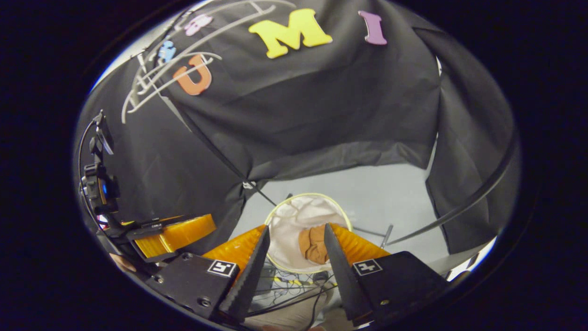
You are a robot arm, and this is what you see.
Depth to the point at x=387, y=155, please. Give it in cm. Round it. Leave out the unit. 55
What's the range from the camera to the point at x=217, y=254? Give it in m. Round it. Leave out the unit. 0.08
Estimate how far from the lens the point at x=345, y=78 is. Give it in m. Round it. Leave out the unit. 0.37
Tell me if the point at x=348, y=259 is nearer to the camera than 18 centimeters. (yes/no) Yes.
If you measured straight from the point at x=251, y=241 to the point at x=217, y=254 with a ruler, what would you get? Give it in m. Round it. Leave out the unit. 0.03
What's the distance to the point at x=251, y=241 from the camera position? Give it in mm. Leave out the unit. 105
